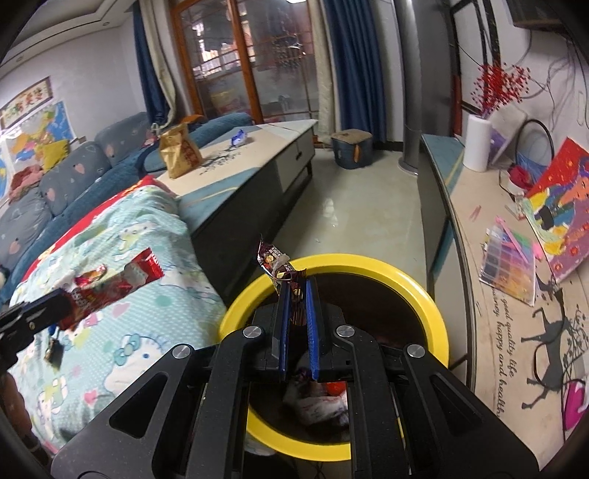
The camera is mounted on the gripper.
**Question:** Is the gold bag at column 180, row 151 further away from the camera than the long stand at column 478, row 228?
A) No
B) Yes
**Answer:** B

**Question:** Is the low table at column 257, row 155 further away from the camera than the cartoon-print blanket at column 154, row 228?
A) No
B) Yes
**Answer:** B

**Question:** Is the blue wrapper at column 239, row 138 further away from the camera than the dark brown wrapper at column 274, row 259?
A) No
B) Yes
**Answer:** B

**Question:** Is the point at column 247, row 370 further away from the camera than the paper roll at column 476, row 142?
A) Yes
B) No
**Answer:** B

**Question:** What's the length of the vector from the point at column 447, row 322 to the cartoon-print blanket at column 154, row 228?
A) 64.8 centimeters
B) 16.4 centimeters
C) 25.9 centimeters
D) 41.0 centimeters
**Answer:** A

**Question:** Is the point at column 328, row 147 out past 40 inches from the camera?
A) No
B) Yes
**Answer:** B

